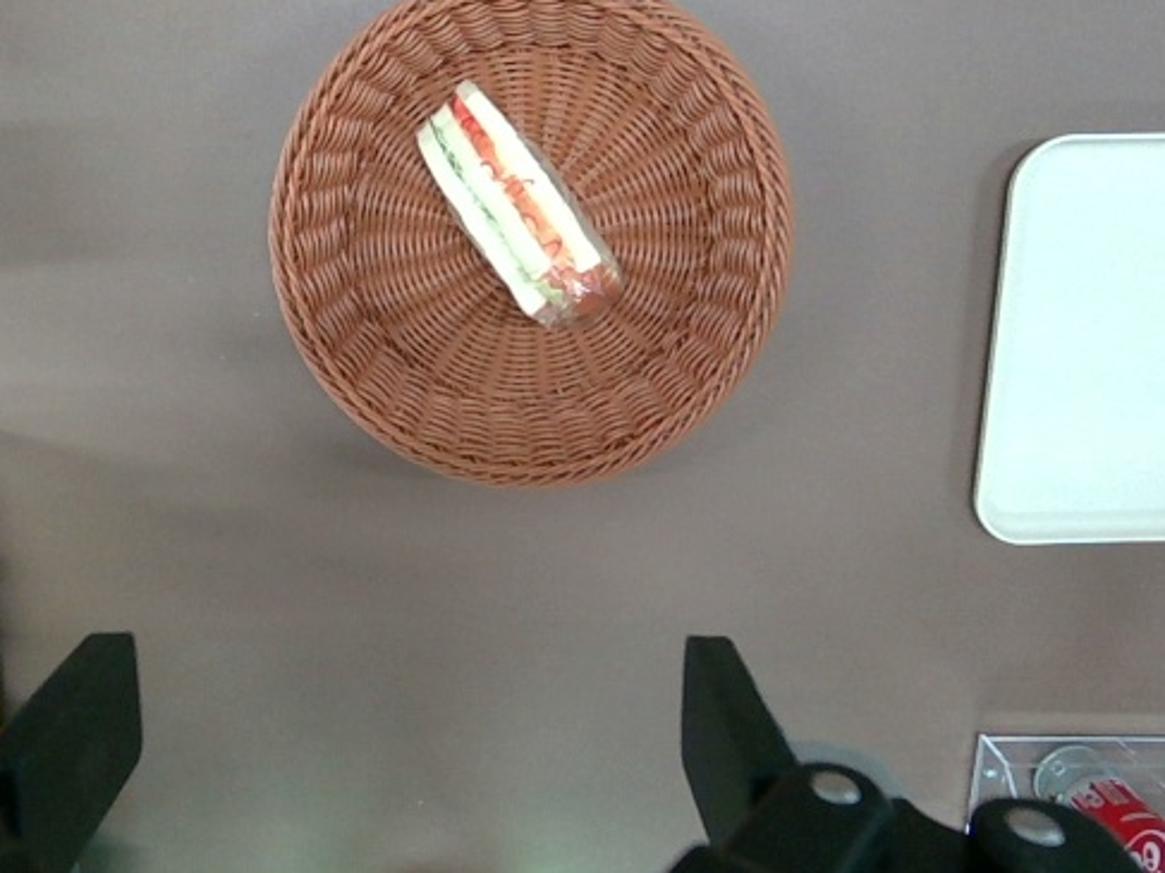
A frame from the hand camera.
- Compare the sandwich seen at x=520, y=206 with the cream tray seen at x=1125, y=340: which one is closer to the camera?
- The sandwich
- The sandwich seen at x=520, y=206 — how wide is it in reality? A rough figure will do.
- Roughly 2 inches
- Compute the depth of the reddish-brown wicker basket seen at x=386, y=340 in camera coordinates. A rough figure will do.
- Roughly 23 inches
